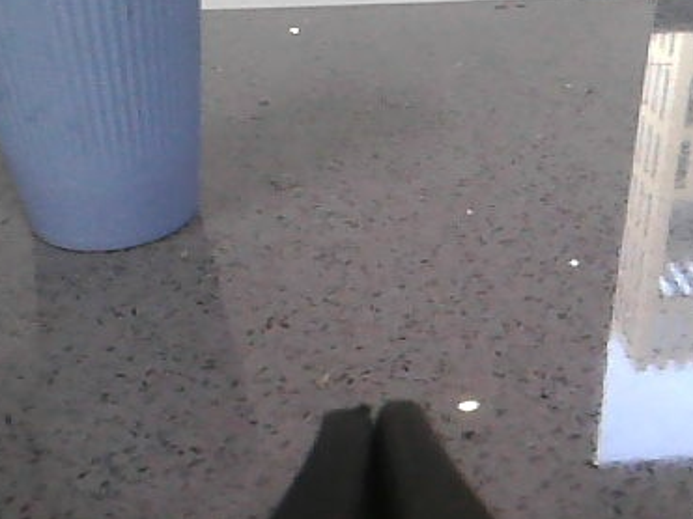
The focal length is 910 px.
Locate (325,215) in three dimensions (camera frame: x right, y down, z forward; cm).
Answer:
(-0.7, -1.5, 32.1)

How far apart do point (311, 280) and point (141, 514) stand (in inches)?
3.91

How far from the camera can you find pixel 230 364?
0.248 metres

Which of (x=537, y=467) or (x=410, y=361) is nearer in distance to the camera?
(x=537, y=467)

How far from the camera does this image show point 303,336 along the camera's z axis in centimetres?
25.8

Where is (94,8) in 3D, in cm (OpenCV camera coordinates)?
(-6.9, -6.9, 25.1)

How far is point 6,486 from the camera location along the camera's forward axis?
212 mm

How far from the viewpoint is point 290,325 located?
10.34 inches

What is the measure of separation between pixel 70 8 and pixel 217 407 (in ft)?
0.377

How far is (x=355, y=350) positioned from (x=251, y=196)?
10.3cm

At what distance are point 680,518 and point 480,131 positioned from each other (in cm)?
21.8

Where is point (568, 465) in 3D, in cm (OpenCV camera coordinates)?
(5.1, 4.7, 21.1)

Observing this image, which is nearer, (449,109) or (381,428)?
(381,428)

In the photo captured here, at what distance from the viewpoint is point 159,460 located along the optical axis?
21.7cm

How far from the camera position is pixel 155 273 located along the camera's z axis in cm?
29.0

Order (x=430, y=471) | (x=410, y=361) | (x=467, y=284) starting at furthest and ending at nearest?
(x=467, y=284), (x=410, y=361), (x=430, y=471)

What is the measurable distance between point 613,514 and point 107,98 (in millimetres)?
177

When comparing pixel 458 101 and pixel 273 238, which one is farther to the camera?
pixel 458 101

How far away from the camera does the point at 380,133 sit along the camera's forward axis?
387 mm

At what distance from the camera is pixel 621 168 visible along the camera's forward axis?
1.143 feet

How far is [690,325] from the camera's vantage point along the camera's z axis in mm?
258

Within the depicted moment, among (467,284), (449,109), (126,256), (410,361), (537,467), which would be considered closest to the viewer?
(537,467)

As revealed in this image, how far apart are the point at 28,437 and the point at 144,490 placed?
3.7cm
